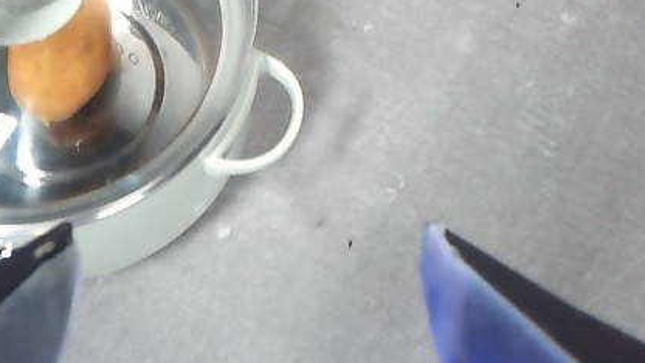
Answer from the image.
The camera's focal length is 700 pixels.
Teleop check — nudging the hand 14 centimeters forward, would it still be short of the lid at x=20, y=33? yes
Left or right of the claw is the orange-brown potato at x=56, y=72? left
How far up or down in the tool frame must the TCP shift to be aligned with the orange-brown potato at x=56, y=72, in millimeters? 52 down
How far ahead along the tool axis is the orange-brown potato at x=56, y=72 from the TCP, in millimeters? 257
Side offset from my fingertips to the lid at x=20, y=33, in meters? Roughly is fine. 0.11 to the left
